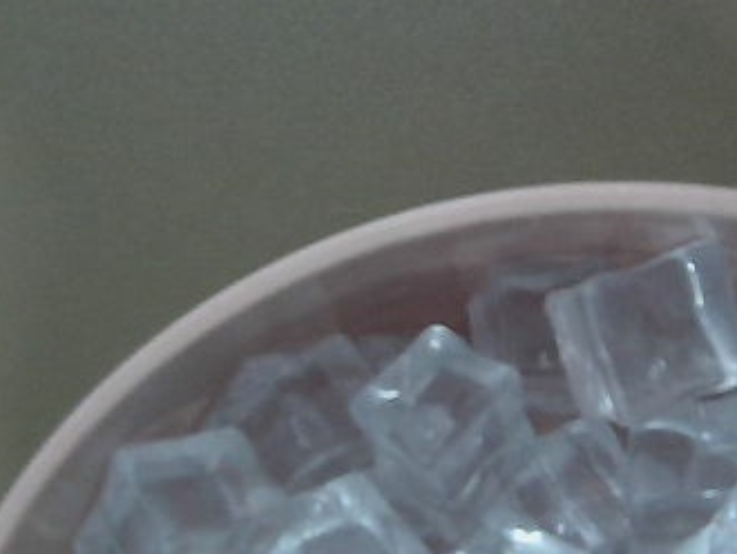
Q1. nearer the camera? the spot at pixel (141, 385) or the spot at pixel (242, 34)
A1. Comparing how far the spot at pixel (141, 385) and the spot at pixel (242, 34) are from the camera, the nearer is the spot at pixel (141, 385).

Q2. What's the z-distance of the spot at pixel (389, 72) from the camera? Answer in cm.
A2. The camera sees the spot at pixel (389, 72) at a depth of 22.8 cm.

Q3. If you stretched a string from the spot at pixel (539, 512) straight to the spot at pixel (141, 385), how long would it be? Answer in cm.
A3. From the spot at pixel (539, 512) to the spot at pixel (141, 385) it is 7.1 cm.

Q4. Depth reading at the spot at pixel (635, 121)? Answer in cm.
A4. The distance between the lens and the spot at pixel (635, 121) is 21.8 cm.

